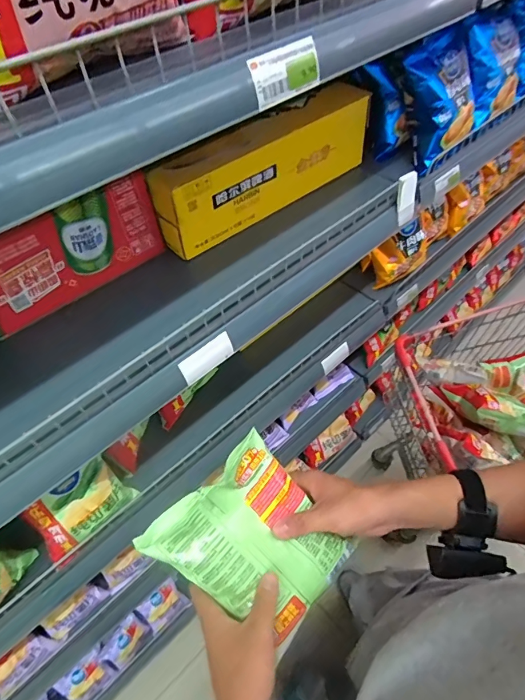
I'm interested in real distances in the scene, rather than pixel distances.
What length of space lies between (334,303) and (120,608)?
89.4 centimetres

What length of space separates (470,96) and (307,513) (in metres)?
0.734

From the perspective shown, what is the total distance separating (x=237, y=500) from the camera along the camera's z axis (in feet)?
1.360

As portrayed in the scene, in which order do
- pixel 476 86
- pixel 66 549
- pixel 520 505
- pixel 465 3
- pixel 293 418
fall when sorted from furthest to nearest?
pixel 293 418 → pixel 476 86 → pixel 66 549 → pixel 465 3 → pixel 520 505

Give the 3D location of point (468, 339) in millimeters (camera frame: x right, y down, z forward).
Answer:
(510, -25, 1048)

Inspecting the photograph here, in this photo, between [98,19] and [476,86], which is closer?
[98,19]

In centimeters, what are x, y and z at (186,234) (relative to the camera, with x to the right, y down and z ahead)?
(-11.1, -16.9, 61.6)

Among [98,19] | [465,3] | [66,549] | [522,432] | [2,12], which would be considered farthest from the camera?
[522,432]

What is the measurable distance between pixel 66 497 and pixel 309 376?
0.501 m

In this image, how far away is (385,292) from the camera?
0.962 m

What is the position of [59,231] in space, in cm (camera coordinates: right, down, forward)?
(-26.1, -15.1, 54.1)

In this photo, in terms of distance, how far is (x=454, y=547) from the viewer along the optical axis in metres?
0.441

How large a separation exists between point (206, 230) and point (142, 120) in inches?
11.87

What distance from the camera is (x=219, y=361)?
58.3cm

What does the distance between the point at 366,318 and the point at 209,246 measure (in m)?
0.426

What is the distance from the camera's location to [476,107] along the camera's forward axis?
747 mm

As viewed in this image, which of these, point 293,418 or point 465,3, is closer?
point 465,3

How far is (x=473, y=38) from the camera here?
2.373 feet

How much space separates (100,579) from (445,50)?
117.1cm

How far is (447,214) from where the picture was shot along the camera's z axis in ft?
3.329

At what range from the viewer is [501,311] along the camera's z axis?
96.2 centimetres

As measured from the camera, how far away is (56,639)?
2.692 feet
